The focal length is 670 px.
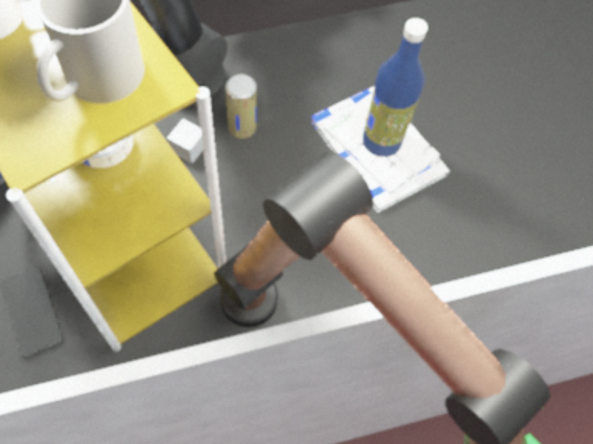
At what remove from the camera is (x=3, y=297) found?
1.094 metres

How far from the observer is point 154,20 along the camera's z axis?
1077 millimetres

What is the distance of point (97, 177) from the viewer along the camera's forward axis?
2.992ft

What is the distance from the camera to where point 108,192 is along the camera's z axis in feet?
2.960

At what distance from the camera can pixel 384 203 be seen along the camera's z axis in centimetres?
120.0

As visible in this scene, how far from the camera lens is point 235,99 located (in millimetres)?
1150

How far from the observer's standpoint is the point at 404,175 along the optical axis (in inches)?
47.68

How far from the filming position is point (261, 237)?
0.771 meters

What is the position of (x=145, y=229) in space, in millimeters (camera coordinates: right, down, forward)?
(-202, 10, 881)

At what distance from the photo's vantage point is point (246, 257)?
87.0cm

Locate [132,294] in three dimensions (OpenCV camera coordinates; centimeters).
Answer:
(-27.5, 12.1, 110.9)

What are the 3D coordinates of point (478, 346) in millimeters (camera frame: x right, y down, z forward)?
(182, 124, 685)

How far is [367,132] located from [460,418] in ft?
1.957
